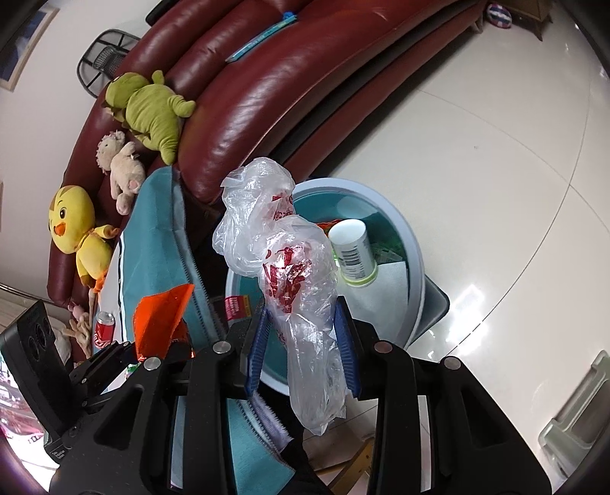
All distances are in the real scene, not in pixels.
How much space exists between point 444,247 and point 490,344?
286 mm

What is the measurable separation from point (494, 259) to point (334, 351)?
0.582 m

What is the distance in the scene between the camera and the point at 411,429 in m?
0.039

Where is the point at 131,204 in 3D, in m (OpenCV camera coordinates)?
(-0.644, -0.156, 0.706)

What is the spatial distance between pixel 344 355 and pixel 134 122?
3.085 ft

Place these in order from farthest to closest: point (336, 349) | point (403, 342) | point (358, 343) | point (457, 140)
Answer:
point (457, 140), point (403, 342), point (336, 349), point (358, 343)

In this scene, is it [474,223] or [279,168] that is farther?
[474,223]

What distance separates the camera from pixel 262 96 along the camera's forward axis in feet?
1.513

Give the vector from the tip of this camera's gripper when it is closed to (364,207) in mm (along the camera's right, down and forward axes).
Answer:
(67, -78, 118)

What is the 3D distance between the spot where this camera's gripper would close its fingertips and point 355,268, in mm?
190

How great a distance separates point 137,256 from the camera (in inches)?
15.34

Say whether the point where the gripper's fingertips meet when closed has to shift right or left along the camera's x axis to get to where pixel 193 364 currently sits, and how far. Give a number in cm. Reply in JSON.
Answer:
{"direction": "left", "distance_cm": 3.7}

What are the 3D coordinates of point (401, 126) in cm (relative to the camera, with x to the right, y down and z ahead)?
(34.7, -41.4, 69.0)

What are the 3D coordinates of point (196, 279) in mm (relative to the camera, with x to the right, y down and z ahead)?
(-154, 50, 317)

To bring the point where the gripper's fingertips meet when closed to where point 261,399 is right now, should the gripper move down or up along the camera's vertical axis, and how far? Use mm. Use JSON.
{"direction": "down", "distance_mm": 137}

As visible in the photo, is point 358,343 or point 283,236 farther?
point 283,236

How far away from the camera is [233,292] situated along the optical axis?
0.949 feet

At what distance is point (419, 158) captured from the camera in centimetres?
62.8

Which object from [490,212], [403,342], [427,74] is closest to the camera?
[403,342]

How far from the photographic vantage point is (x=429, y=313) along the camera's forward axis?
439 millimetres

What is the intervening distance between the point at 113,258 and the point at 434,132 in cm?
112.3

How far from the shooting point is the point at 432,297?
1.437ft

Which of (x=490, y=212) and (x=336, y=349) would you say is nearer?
(x=336, y=349)

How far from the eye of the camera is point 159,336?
0.130m

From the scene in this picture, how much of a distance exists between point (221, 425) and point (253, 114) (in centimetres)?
56.0

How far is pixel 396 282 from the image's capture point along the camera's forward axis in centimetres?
31.4

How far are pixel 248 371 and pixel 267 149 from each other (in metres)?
0.549
